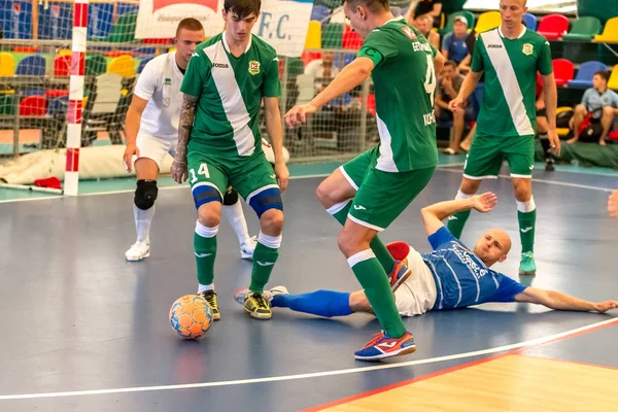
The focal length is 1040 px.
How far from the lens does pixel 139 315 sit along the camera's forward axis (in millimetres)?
6082

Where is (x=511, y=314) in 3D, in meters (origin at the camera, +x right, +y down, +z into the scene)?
(1.24, 0.67, 6.41)

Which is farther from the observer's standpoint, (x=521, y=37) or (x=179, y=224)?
(x=179, y=224)

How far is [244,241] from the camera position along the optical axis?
784 cm

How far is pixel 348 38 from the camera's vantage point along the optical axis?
49.4 feet

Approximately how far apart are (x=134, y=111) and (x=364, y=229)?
2.55m

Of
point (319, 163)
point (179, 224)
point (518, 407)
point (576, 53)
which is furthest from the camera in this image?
point (576, 53)

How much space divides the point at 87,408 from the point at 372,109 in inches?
473

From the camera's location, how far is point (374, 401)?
4.64 metres

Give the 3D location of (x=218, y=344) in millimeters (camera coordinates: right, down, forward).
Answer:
(-479, 736, 5547)

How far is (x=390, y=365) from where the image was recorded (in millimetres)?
5277

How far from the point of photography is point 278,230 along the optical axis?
616 centimetres

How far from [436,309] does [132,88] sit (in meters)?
7.37

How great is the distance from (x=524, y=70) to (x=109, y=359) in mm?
4026

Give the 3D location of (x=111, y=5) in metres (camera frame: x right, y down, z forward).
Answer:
(-2.78, -2.82, 14.69)

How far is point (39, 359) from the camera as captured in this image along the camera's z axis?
5137mm

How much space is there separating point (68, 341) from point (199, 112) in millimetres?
1566

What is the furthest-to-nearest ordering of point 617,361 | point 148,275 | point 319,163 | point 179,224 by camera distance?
point 319,163, point 179,224, point 148,275, point 617,361

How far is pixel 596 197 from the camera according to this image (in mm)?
11664

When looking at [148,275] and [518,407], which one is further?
[148,275]

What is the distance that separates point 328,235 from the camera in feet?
29.3

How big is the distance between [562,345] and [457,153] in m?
10.1

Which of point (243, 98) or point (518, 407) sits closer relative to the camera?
point (518, 407)
